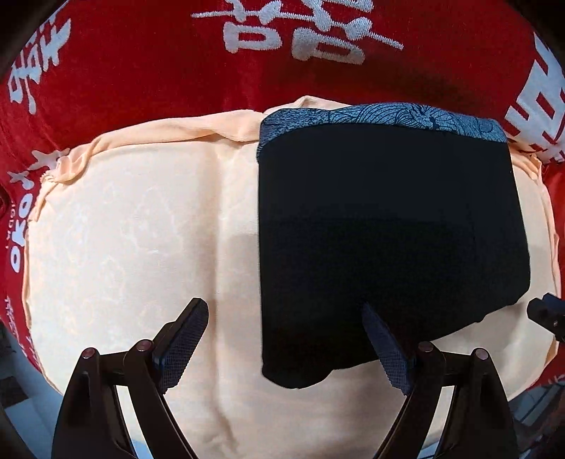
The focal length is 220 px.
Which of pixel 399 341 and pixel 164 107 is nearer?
pixel 399 341

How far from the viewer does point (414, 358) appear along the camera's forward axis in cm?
6.1

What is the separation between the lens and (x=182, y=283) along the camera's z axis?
198 mm

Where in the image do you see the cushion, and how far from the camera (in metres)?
(142,229), 0.198 metres

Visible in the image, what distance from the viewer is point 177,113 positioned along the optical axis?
0.188 metres

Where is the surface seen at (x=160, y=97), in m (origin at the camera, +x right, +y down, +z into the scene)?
(-0.125, -0.144, 0.161)

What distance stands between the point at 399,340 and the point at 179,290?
196 millimetres

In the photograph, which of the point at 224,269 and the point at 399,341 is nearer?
the point at 399,341

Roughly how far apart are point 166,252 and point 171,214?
0.040 metres

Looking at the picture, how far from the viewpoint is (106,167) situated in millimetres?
201

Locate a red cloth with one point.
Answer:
(142, 71)

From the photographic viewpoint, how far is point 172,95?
0.163 meters

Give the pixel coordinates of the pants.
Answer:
(387, 229)

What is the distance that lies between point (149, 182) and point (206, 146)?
77 mm

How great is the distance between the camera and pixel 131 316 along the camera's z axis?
181mm

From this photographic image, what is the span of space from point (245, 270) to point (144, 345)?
13.6cm

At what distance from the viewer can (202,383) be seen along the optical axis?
0.179 metres

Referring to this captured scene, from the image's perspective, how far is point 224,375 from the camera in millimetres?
183

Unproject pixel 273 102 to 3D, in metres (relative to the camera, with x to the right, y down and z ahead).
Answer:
(-0.009, -0.139, 0.192)
